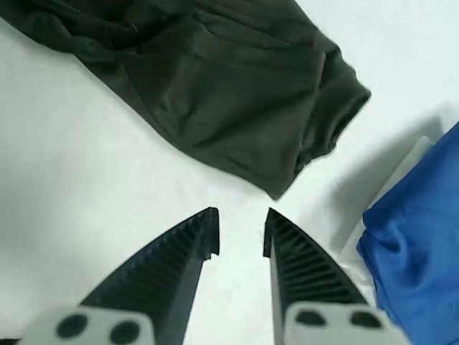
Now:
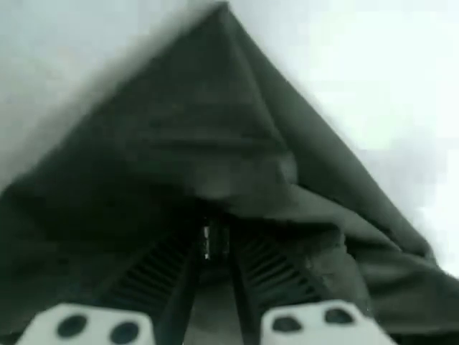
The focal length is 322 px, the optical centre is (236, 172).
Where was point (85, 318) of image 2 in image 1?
on the gripper
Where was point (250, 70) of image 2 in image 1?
out of view
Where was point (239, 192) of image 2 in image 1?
[220, 12]
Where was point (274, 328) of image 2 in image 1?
on the gripper
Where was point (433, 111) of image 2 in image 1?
out of view
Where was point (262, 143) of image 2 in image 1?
out of view
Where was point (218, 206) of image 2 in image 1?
[207, 22]
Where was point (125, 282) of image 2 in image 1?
on the gripper
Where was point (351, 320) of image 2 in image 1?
on the gripper
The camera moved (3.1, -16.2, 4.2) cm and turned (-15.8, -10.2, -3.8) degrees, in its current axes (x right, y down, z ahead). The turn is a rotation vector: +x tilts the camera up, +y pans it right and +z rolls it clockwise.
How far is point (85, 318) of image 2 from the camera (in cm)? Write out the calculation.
Same point in image 1: it moves with the camera, so can't triangulate
Depth by eye ≈ 7.3 cm
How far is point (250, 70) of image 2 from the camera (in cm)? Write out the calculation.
Same point in image 1: out of view, so can't triangulate
Depth by eye ≈ 11.3 cm
